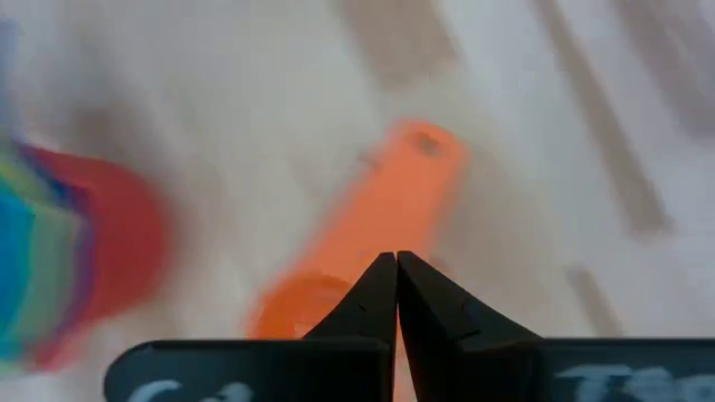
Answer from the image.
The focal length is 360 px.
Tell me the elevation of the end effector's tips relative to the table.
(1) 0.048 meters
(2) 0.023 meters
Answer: 1
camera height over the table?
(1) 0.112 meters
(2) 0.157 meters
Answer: 2
